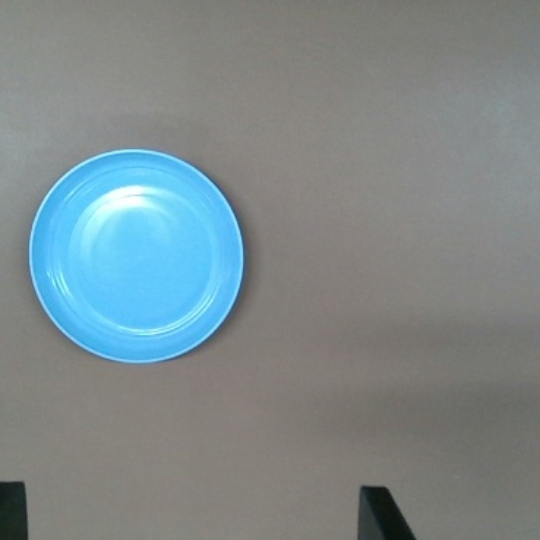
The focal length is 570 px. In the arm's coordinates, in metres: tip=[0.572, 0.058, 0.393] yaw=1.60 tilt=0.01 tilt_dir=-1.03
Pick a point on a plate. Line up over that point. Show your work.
Plate: at (135, 237)
Where the gripper would land: (223, 306)
Error right in the picture ~ -0.082 m
Error up in the picture ~ 0.064 m
Picture right, in the arm's axes = (cos(yaw), sin(yaw)) = (cos(1.60), sin(1.60)) = (-0.029, 1.000)
Picture up, in the arm's axes = (-sin(yaw), cos(yaw)) = (-1.000, -0.029)
Move = error right * picture right + error up * picture up = -0.082 * (-0.029, 1.000) + 0.064 * (-1.000, -0.029) = (-0.062, -0.084) m
Target = tip + move = (0.572, 0.058) + (-0.062, -0.084) = (0.510, -0.026) m
Length of the move = sqrt((-0.062)**2 + (-0.084)**2) = 0.104 m
Lined up already (within 0.02 m)? 0.104 >= 0.02, so no
